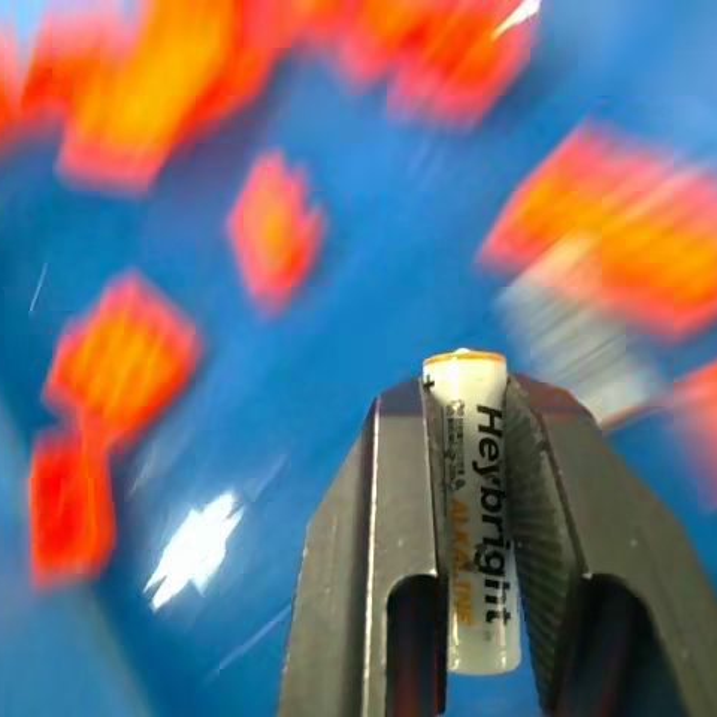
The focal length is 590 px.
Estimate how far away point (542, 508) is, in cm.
7.0
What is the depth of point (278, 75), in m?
0.194
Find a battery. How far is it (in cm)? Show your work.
Location: (465, 380)
Endpoints: (464, 349), (480, 673)
Apparent size = √((480 - 464)² + (673 - 349)²) = 324 px
True size ≈ 5.0 cm
Distance = focal length × true size / apparent size = 590 × 5.0 / 324 = 9.1 cm
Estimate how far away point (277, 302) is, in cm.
17.9
